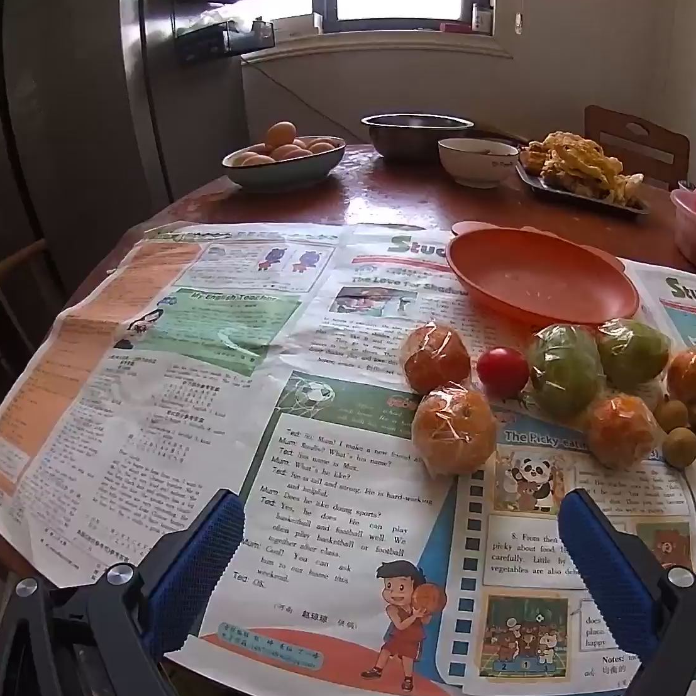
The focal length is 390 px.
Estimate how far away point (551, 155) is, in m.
0.52
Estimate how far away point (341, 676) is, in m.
0.12
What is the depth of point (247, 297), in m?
0.29
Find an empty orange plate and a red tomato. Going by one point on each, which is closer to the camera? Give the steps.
Empty orange plate: pixel (538, 278), depth ≈ 30.7 cm
Red tomato: pixel (502, 370), depth ≈ 20.8 cm
Compare the depths: 20.8 < 30.7
Closer: red tomato
